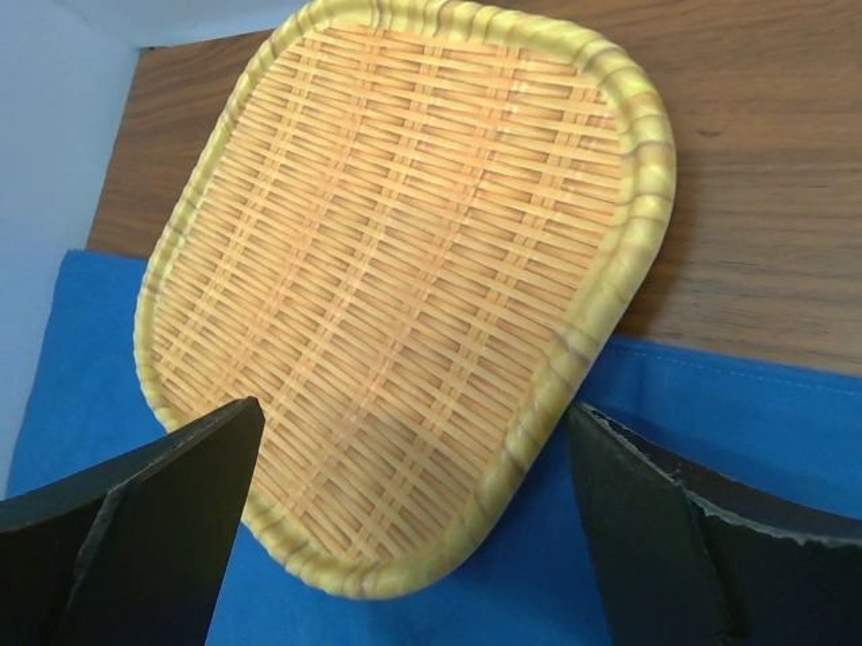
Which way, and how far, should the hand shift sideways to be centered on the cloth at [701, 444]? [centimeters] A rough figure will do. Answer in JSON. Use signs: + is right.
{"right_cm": 8}

